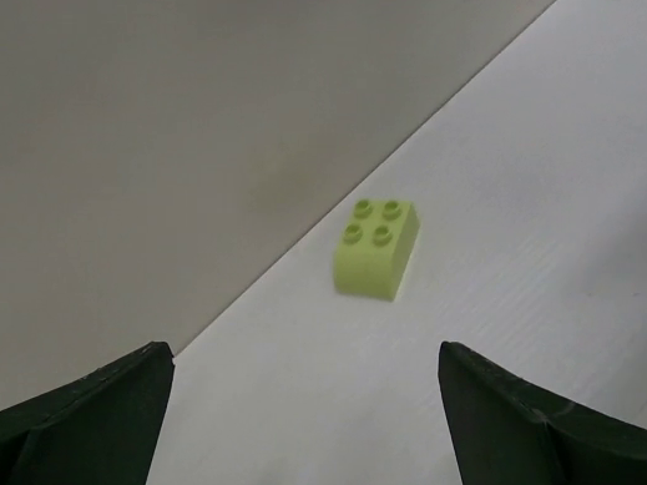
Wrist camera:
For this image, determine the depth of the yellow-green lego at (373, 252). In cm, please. 24 cm
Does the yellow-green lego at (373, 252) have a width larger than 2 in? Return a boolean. False
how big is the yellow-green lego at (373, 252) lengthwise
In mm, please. 49 mm
